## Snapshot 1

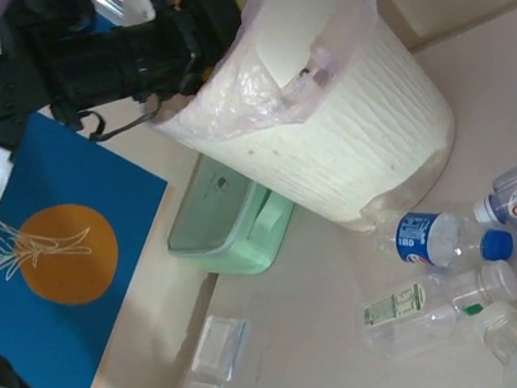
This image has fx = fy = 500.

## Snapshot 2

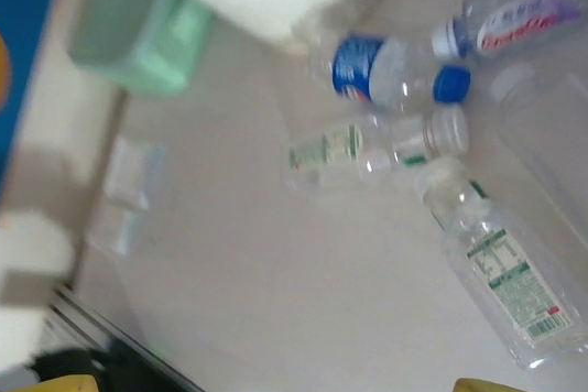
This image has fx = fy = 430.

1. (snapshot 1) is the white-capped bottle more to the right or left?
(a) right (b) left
a
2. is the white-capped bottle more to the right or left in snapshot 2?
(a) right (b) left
a
